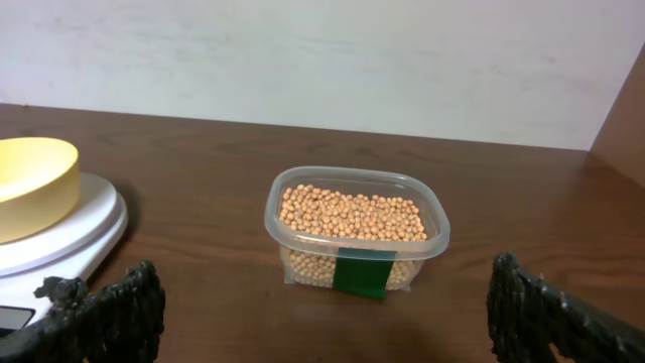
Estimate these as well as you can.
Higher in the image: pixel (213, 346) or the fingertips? The fingertips
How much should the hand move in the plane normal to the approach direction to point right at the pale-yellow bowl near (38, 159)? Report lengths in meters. Left by 0.276 meters; down by 0.042 meters
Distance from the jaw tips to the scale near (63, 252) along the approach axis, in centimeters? Around 14.3 centimeters
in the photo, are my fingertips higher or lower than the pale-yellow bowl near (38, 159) Lower
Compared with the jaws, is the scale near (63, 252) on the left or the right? Left
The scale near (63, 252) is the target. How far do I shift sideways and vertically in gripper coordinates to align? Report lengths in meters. Left by 0.210 meters; down by 0.093 meters
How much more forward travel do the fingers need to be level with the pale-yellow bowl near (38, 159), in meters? Around 0.222 meters
